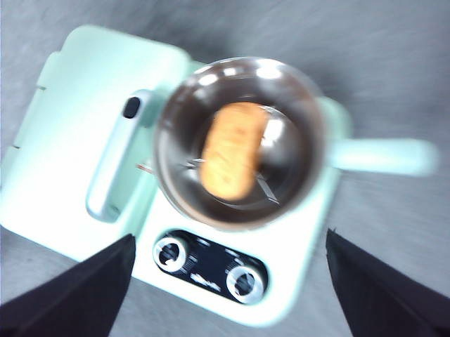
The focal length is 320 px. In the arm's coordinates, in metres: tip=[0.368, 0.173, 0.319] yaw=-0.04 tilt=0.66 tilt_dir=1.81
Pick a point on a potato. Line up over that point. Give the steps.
Potato: pixel (230, 154)
Where the gripper would land: (274, 248)
Error right in the picture ≈ -0.030 m
Error up in the picture ≈ 0.079 m
Picture right, in the arm's axes = (cos(yaw), sin(yaw)) = (cos(-0.04), sin(-0.04)) = (0.999, -0.040)
Picture up, in the arm's axes = (-sin(yaw), cos(yaw)) = (0.040, 0.999)
Move = error right × picture right + error up × picture up = -0.030 × (0.999, -0.040) + 0.079 × (0.040, 0.999) = (-0.027, 0.080) m
Target = tip + move = (0.368, 0.173) + (-0.027, 0.080) = (0.341, 0.253) m
Length of the move = √((-0.027)² + 0.080²) = 0.084 m
Lined up before moving (within 0.02 m)? 0.084 ≥ 0.02, so no
